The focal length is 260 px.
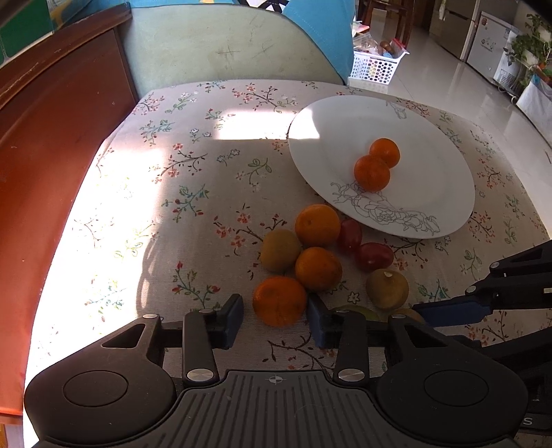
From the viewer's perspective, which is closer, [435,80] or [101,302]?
[101,302]

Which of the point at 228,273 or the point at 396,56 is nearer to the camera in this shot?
the point at 228,273

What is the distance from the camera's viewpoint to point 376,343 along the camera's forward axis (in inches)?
3.57

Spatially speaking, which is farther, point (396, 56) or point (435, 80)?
point (435, 80)

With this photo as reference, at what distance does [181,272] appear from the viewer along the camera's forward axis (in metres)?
0.179

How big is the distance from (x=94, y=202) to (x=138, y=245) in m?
0.083

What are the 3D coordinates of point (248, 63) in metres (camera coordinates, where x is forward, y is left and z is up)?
(0.292, 0.039, 0.239)

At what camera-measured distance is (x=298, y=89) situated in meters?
0.296

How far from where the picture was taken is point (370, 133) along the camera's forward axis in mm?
257

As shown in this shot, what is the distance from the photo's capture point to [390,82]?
3.493 ft

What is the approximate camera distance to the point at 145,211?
207 millimetres

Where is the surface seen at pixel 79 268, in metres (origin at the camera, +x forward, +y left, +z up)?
(0.175, 0.172, -0.026)

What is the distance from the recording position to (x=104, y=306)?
0.161m

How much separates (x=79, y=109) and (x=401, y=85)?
138.7 cm

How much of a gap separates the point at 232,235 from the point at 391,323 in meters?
0.138

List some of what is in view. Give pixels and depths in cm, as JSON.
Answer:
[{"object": "floral tablecloth", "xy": [193, 192], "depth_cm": 21.8}]

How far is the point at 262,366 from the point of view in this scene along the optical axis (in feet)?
0.483

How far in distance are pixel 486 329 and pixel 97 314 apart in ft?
1.023
